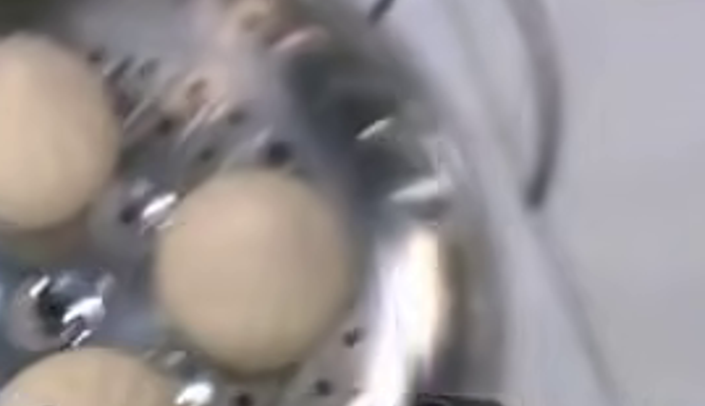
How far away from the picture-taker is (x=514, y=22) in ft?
1.903

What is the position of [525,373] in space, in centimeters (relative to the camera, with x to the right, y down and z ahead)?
(10.1, 10.3, 54.5)

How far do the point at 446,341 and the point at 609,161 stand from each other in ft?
0.853

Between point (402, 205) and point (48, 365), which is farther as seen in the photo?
point (402, 205)

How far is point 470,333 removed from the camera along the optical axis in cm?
28.4

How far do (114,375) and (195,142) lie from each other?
124 millimetres

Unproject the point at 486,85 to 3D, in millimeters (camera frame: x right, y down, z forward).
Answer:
(86, -79, 612)

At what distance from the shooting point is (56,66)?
30.6 centimetres

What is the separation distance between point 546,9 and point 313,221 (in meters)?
0.301

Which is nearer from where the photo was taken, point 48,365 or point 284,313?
point 48,365

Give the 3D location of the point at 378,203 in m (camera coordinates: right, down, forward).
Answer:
(0.008, 0.000, 0.321)

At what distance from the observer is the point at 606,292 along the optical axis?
21.31 inches

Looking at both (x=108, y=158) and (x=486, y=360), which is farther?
(x=108, y=158)

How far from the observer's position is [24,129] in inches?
11.47

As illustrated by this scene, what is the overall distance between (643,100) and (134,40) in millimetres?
272

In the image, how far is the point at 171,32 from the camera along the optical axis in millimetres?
367

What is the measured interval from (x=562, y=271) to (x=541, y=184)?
0.184ft

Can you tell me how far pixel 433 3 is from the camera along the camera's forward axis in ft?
2.094

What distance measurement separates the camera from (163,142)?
1.170ft

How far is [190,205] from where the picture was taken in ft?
1.019

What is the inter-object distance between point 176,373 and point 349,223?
0.282 feet
